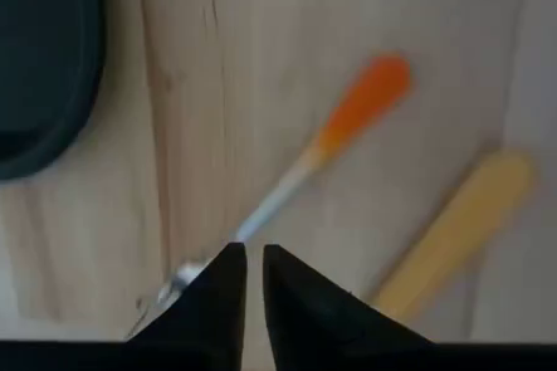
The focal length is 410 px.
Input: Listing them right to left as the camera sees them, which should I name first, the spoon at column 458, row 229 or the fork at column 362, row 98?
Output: the spoon
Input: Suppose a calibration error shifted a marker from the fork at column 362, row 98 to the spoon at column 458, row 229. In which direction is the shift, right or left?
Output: right
